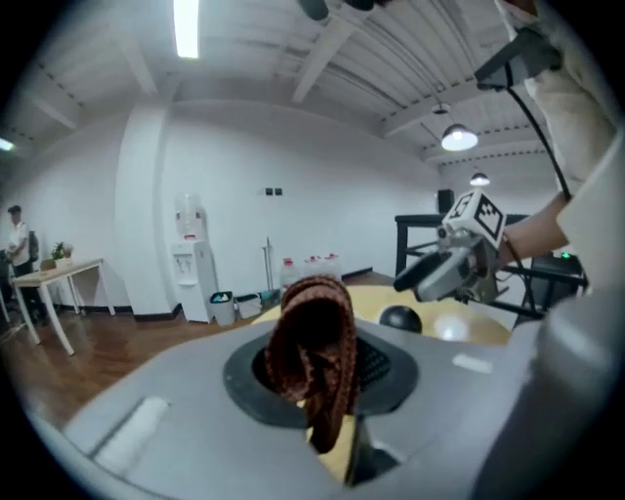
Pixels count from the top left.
Comparing the point at 229,213 and the point at 438,169, the smaller distance from the camera belongs to the point at 229,213.
The photo places the point at 188,185 at a depth of 1.2 metres.
The distance separating the point at 185,218 and the point at 229,213 is roughly 0.5 metres.
A string stretched from the point at 391,119 to the point at 438,169 would measure 2.9 metres.
From the point at 310,243 to the point at 226,158 it is 1.4 metres.
